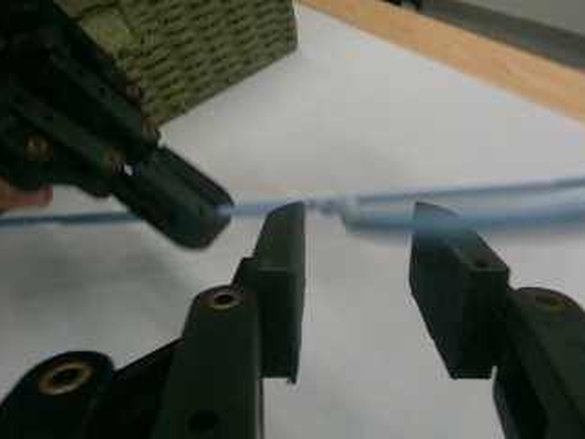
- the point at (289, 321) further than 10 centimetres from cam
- no
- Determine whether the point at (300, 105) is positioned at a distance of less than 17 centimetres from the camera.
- no
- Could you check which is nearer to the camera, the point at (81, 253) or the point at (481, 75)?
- the point at (81, 253)
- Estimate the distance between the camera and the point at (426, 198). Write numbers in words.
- twenty-six centimetres
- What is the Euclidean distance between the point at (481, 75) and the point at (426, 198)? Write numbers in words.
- nineteen centimetres
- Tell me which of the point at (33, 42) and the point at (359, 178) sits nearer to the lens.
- the point at (33, 42)
